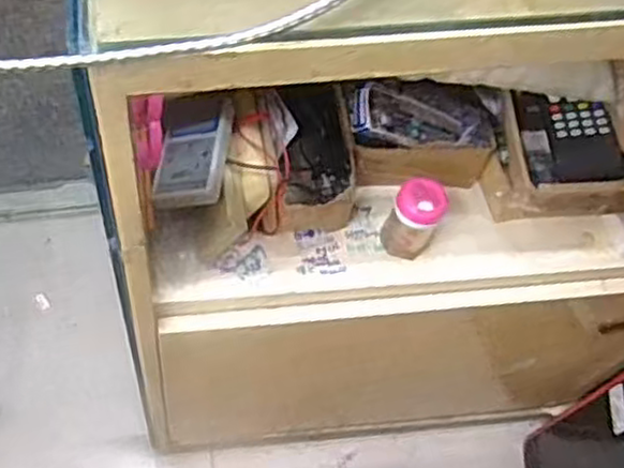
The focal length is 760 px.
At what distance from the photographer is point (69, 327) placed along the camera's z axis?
122.1 centimetres

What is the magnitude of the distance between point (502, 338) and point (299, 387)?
0.325m

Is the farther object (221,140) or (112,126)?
(221,140)

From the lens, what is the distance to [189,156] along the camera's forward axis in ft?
2.237

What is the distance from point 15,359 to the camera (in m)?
1.178

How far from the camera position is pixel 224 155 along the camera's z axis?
683 mm

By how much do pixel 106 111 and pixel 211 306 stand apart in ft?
1.075

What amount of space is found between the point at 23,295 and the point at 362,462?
24.31 inches

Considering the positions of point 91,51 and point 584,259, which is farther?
point 584,259

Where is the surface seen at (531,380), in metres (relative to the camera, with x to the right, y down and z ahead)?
(0.328, 0.223, 1.237)

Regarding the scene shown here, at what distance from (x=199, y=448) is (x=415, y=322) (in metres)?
0.387

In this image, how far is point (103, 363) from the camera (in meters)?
1.189

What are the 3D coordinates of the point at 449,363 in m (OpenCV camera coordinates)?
(0.209, 0.201, 1.242)

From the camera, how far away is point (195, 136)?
69.2 centimetres

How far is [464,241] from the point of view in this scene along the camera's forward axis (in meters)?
0.777

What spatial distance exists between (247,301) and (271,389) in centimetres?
48.1

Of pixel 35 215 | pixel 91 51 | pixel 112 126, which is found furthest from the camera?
pixel 35 215

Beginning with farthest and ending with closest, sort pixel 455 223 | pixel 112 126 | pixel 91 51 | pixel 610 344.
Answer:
1. pixel 610 344
2. pixel 455 223
3. pixel 112 126
4. pixel 91 51

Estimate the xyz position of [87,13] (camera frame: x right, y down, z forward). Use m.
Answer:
(-0.117, -0.116, 0.380)

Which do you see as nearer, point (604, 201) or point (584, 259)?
point (604, 201)

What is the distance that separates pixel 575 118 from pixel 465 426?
27.14 inches

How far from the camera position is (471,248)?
2.551 feet

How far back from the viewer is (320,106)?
73.2 cm
